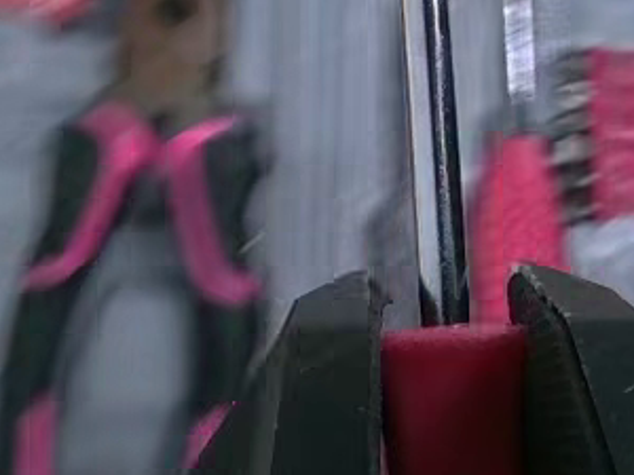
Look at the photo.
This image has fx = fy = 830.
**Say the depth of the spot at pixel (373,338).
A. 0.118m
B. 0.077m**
B.

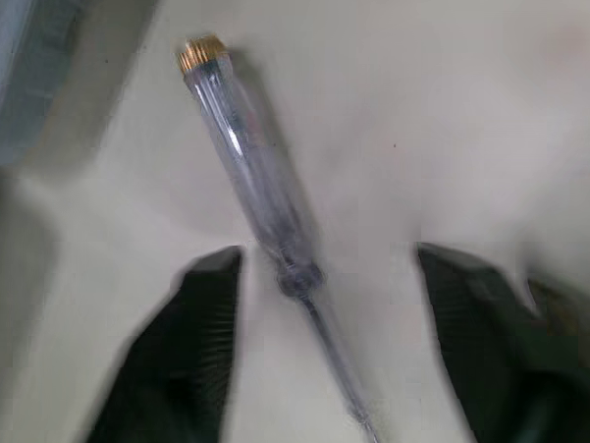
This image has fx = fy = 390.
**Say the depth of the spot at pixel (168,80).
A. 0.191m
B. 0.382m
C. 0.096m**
C.

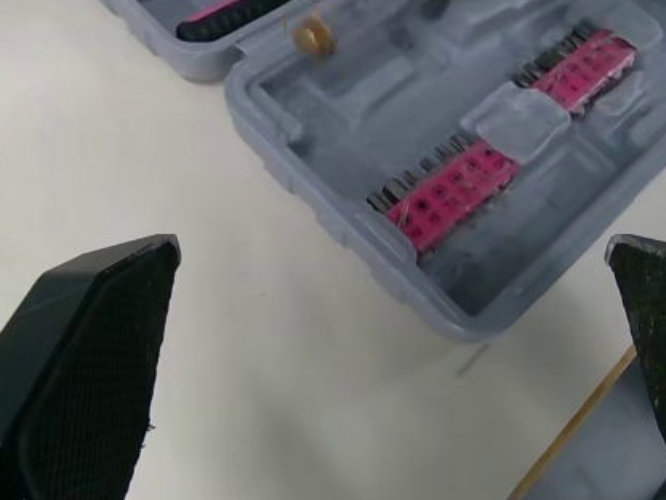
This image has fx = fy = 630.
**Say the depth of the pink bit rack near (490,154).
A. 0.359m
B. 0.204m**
B.

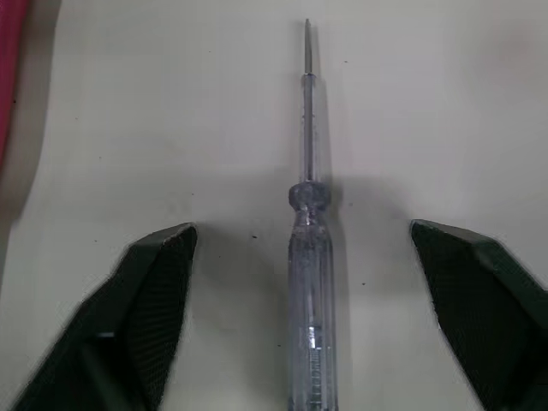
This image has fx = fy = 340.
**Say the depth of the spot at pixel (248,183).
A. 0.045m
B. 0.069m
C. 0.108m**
C.

